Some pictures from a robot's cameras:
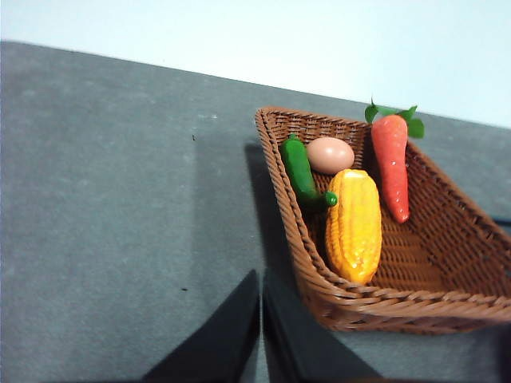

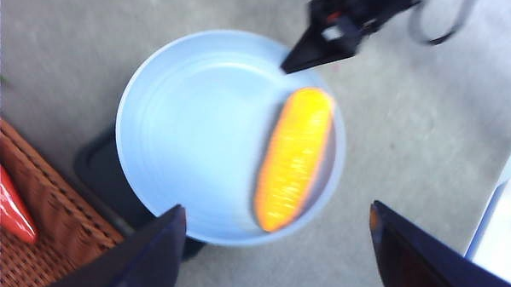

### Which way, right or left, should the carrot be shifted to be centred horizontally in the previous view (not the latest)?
left

